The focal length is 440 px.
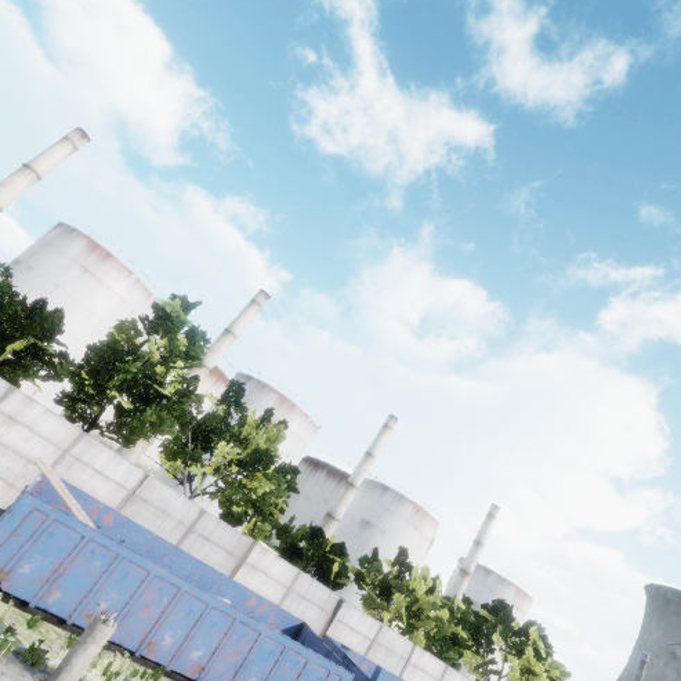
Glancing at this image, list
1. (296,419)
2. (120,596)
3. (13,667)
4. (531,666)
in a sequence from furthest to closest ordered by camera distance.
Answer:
(296,419), (531,666), (120,596), (13,667)

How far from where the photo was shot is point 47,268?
44666 mm

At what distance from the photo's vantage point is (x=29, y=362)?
20654mm

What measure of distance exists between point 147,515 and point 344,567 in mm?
13248

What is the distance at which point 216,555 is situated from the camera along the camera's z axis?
63.6 ft

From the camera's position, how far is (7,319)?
22862 mm

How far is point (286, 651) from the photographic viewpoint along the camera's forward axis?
1345 centimetres

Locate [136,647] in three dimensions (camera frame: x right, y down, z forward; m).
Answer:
(-5.49, 8.33, 11.75)

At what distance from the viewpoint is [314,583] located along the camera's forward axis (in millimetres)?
21341

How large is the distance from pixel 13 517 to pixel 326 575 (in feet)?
61.0

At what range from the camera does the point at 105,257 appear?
46.5 metres

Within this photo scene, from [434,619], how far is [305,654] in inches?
651

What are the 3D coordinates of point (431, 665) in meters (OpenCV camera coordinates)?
(5.22, 18.59, 23.76)

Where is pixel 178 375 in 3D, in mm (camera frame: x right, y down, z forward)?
(-7705, 1786, 21682)

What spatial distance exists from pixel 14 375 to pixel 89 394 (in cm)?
298

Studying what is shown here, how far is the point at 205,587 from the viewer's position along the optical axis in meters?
16.6

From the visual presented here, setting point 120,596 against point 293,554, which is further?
point 293,554

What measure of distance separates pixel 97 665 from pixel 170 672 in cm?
258

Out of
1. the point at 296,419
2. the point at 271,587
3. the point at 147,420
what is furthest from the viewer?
the point at 296,419

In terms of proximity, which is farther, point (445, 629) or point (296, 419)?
point (296, 419)

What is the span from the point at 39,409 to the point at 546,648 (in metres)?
36.2

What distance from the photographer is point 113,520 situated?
15632 mm

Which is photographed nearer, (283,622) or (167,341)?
(283,622)
